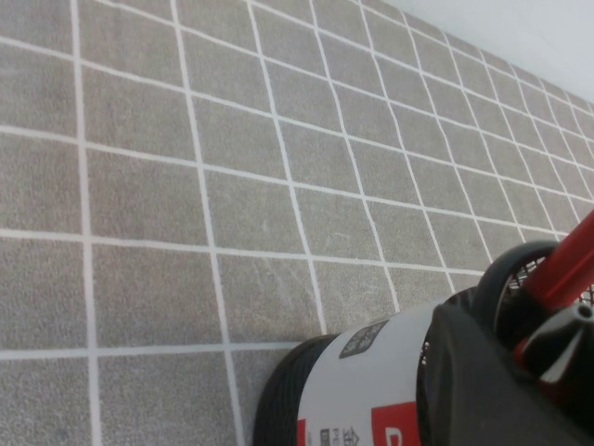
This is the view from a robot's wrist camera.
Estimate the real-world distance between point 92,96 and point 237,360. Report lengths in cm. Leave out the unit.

11.8

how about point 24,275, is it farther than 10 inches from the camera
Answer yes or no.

no

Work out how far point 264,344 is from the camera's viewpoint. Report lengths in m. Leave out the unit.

0.216

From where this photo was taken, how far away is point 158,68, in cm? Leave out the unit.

25.2

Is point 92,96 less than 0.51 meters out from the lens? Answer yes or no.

yes

